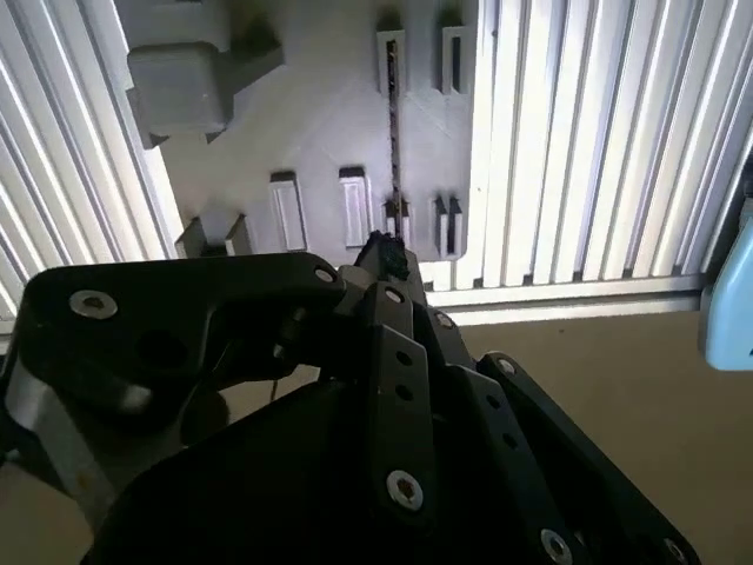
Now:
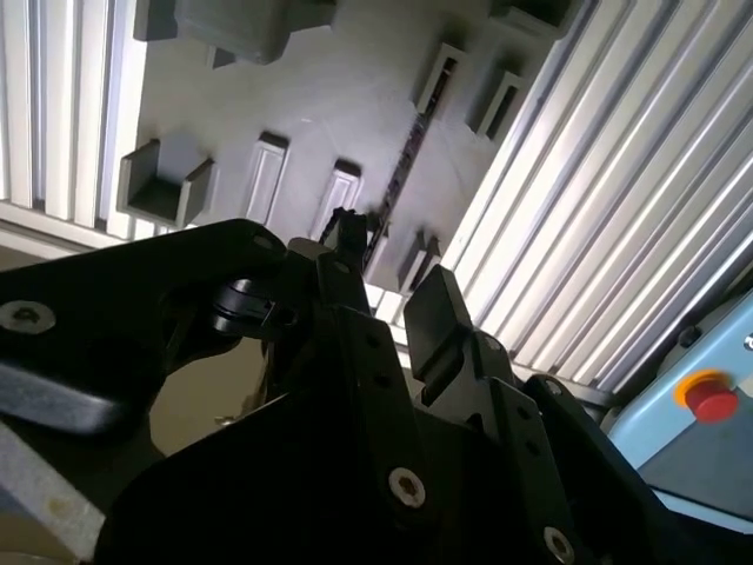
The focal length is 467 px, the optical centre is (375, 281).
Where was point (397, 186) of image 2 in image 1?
[396, 169]
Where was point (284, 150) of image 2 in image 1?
[293, 181]
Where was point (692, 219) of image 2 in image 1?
[704, 67]
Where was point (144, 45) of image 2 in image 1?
[156, 149]
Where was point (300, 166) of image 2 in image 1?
[313, 188]
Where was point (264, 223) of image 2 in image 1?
[305, 248]
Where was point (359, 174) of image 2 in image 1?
[362, 173]
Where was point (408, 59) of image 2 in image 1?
[358, 57]
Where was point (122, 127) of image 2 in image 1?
[168, 218]
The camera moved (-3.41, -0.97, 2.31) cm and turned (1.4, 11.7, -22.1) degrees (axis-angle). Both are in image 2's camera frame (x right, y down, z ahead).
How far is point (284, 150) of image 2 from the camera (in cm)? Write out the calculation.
Same point in image 1: (293, 181)
Lens distortion: small
With the camera's turn undone = (293, 181) rotated by (-1.4, -11.7, 22.1) degrees = (238, 145)
Shift in x = 238 - 284 = -46 px
Pixels from centre = 238 - 375 = -137 px
Depth = (focal length * move right - pixels from centre * move ahead) / shift = (467 * (-3.41) - (-137) * 2.31) / (-46) = (-1592.47 - (-316.47)) / (-46) = -1276 / (-46) = 27.7 cm
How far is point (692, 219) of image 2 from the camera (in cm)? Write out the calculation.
Same point in image 1: (704, 67)
Lens distortion: small
With the camera's turn undone = (704, 67) rotated by (-1.4, -11.7, 22.1) degrees = (622, 210)
Shift in x = 622 - 692 = -70 px
Pixels from centre = 622 - 375 = 247 px
Depth = (focal length * move right - pixels from centre * move ahead) / shift = (467 * (-3.41) - 247 * 2.31) / (-70) = (-1592.47 - 570.57) / (-70) = -2163.04 / (-70) = 30.9 cm
